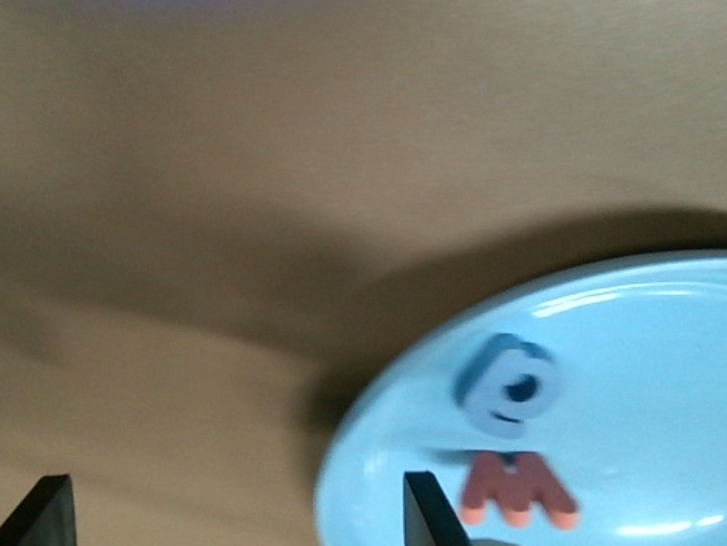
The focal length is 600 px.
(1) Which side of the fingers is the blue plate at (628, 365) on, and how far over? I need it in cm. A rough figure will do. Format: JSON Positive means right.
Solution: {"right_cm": 11}
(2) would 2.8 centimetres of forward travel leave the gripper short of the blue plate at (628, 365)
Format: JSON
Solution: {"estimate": false}
